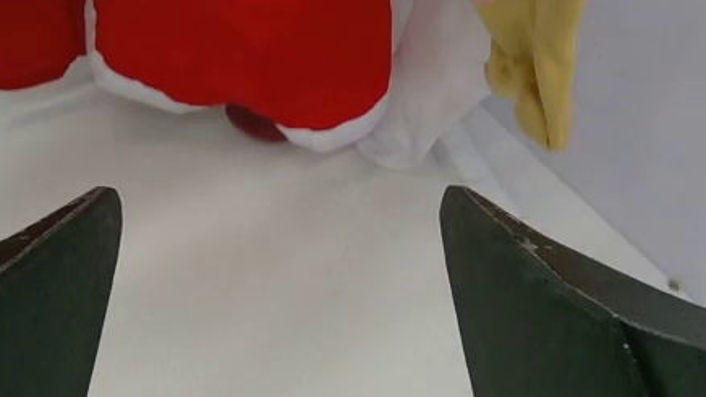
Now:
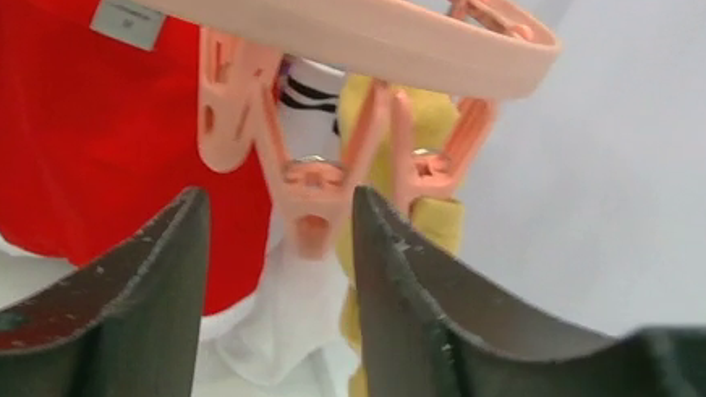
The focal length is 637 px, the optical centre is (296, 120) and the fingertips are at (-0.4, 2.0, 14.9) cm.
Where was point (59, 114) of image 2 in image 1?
out of view
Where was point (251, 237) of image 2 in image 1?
[377, 45]
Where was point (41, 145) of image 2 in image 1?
[191, 8]
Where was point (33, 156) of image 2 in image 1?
[185, 20]
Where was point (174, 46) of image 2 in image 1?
out of view
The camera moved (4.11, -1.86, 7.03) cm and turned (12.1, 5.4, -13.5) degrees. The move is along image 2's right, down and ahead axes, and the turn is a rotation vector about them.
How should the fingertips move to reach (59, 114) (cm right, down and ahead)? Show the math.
In image 1: out of view, so can't triangulate
Depth by eye ≈ 34.3 cm
Right of the camera = (x − centre x) × depth / focal length = (59 − 296) × 34.3 / 637 = -12.8 cm
Down from the camera = (y − centre y) × depth / focal length = (114 − 120) × 34.3 / 637 = -0.3 cm
Offset = (right, down, depth) − fingertips = (-12.8, -0.3, 34.3) − (-0.4, 2.0, 14.9) = (-12.4, -2.3, 19.4) cm
Between the fingers? no
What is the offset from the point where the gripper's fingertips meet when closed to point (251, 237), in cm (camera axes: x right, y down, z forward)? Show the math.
In image 1: (377, 45)
Lens distortion: small
Without the rotation = (377, 45) rotated by (-12.1, -5.4, 13.5) degrees = (316, 193)
Disparity in x = 316 − 251 = 65 px
Pixels from centre = 316 − 296 = 20 px
Depth = (focal length × move right − pixels from centre × move ahead) / disparity = (637 × 4.11 − 20 × 7.03) / 65 = (2618.07 − 140.6) / 65 = 2477.47 / 65 = 38.1 cm
Right of the camera = (x − centre x) × depth / focal length = (251 − 296) × 38.1 / 637 = -2.7 cm
Down from the camera = (y − centre y) × depth / focal length = (237 − 120) × 38.1 / 637 = 7.0 cm
Offset = (right, down, depth) − fingertips = (-2.7, 7.0, 38.1) − (-0.4, 2.0, 14.9) = (-2.3, 5.0, 23.2) cm
Between the fingers? no
